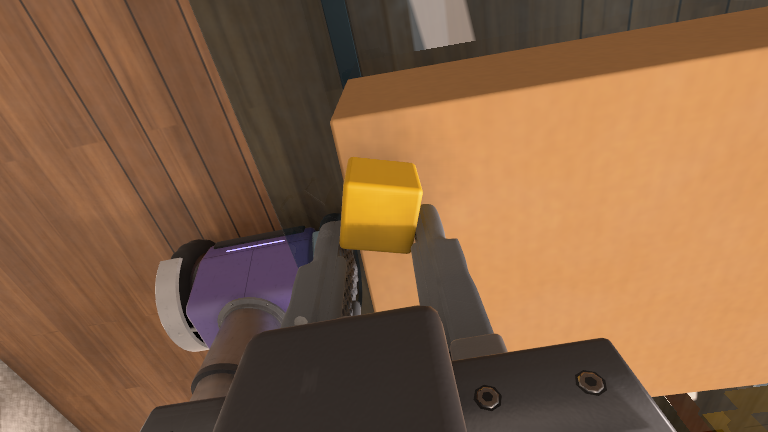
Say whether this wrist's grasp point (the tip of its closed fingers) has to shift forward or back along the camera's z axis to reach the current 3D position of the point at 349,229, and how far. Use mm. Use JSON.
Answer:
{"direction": "back", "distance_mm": 29}

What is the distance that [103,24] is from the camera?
0.933m

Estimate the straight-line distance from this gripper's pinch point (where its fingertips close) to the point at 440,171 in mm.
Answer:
52

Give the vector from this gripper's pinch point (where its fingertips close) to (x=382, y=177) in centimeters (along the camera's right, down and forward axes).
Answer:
(0.0, -2.4, -3.0)

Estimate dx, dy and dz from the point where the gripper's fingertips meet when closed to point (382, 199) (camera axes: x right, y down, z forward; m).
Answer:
(0.000, -0.016, -0.035)

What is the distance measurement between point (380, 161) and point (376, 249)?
0.117ft

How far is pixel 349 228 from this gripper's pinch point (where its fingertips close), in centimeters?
3.2

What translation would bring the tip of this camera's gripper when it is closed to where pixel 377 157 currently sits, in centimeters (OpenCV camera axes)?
(-0.3, -4.0, 2.1)

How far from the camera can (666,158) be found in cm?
18.3

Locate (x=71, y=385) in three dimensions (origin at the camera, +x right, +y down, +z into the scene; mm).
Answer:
(-1455, 789, 1641)

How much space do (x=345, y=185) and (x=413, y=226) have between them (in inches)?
1.14

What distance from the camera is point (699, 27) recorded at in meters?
0.230

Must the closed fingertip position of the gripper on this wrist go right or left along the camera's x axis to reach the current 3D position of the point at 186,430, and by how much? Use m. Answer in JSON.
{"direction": "left", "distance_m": 0.038}

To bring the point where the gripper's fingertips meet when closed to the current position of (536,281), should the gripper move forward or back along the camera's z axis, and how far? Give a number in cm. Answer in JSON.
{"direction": "forward", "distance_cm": 6.4}

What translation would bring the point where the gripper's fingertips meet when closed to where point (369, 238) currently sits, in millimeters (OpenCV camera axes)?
(-5, -2, -27)

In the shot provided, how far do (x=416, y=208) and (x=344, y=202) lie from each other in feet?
0.084

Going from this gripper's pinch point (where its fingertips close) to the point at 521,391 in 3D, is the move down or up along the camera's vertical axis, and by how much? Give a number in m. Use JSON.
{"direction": "down", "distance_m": 0.020}

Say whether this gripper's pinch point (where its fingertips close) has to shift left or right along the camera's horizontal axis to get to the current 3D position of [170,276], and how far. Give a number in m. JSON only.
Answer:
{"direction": "left", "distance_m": 0.601}

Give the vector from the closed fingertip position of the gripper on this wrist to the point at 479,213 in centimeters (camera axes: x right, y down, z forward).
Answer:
(5.4, -1.2, 3.8)

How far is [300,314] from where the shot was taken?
0.342 ft
